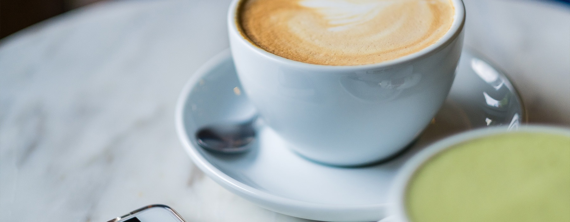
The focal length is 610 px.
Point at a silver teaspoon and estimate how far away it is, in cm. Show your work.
Position in the image: (227, 136)
Opposite edges: (196, 140), (255, 132)
Span in pixels = √((255 - 196)² + (140 - 132)²) = 60 px
True span ≈ 2.8 cm
Depth = focal length × true span / span in pixels = 610 × 2.8 / 60 = 28.5 cm
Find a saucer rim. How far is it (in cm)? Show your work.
Position in the image: (230, 179)
Opposite edges: (178, 99), (382, 210)
Span in pixels = √((382 - 178)² + (210 - 99)²) = 232 px
True span ≈ 9.4 cm
Depth = focal length × true span / span in pixels = 610 × 9.4 / 232 = 24.7 cm
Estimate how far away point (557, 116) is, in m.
0.292
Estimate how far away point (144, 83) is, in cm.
34.4
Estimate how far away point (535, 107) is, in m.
0.301
